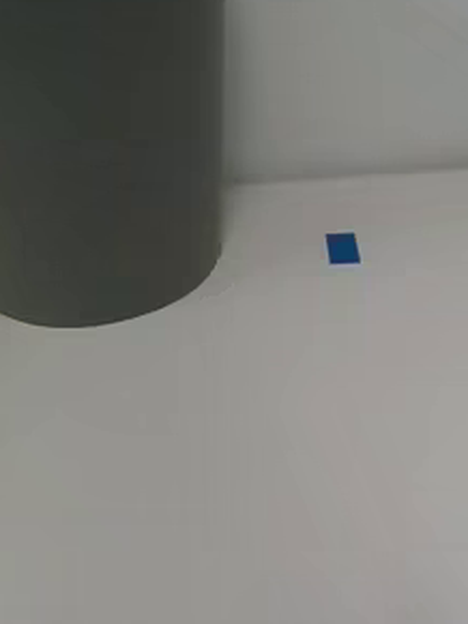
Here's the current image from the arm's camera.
The depth of point (164, 395) is 44.0 cm.
Ranking point (372, 327) and point (411, 69) by depth, the farther comes out as point (411, 69).
Measured from the camera, the closer of point (316, 599) and point (20, 209) is point (316, 599).
Measured from the camera, point (181, 303) is 51.1 cm away.
Point (200, 256) sits 51.7 cm from the camera.
The straight-line distance between point (316, 599) and point (372, 327) is 17.9 cm.
